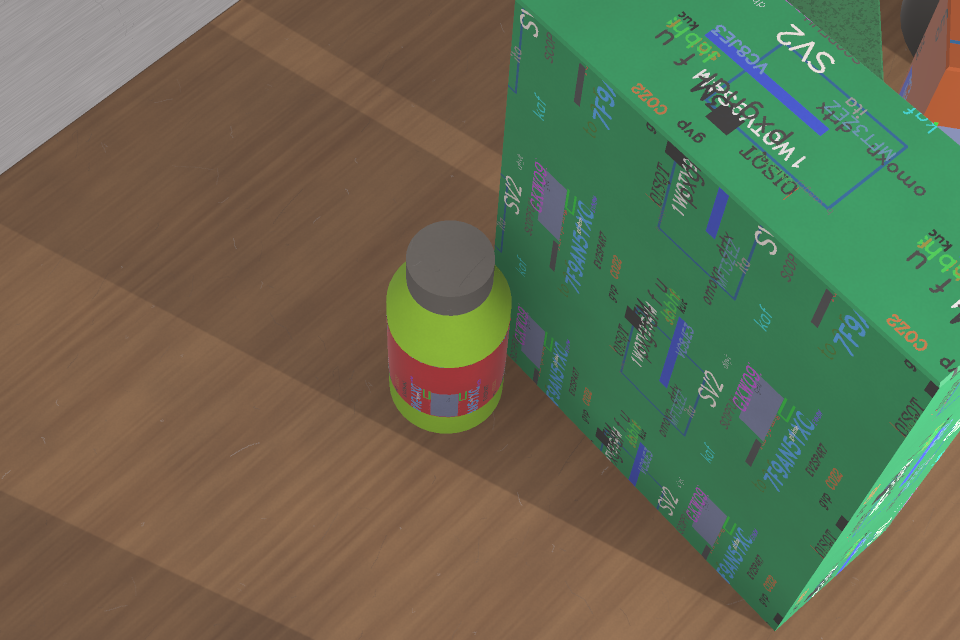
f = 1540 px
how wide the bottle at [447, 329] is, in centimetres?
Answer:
About 4.2 centimetres
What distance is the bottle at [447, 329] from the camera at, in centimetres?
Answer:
About 52.4 centimetres
